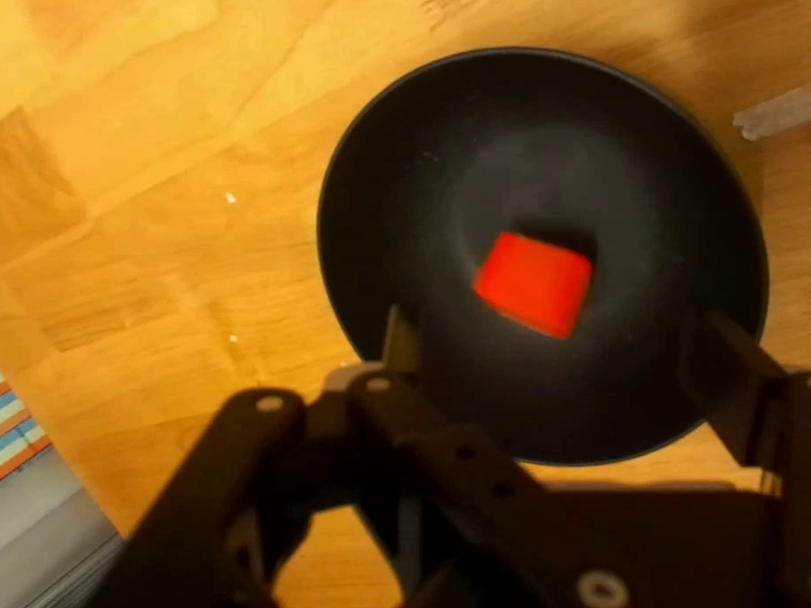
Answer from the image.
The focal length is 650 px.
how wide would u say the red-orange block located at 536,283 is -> My estimate is 4.3 cm.
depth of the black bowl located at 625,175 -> Estimated at 27.3 cm.
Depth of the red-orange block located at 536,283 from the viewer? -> 25.3 cm from the camera.
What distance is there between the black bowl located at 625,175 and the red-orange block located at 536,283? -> ~6.4 cm
